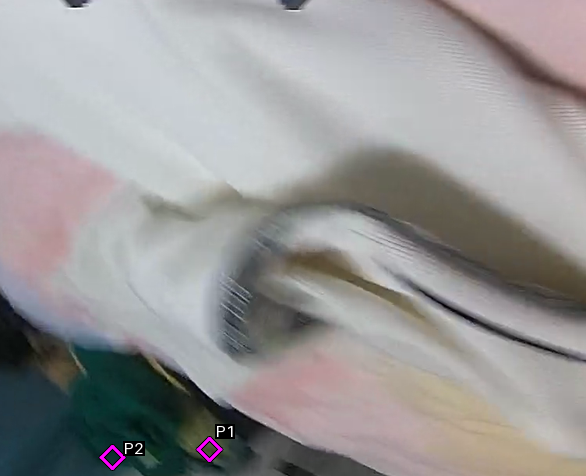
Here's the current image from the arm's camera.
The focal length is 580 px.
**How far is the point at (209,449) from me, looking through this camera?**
About 1.51 metres.

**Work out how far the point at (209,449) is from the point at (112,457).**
About 0.26 metres.

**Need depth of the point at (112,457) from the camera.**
About 1.46 metres.

